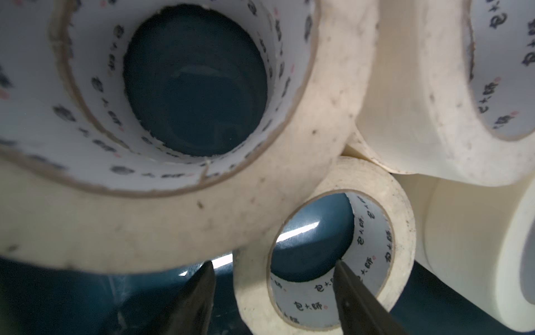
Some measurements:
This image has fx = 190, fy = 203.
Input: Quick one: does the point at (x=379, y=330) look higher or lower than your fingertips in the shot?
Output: lower
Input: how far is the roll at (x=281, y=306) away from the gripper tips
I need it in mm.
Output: 28 millimeters
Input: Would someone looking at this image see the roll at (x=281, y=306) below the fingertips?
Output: yes
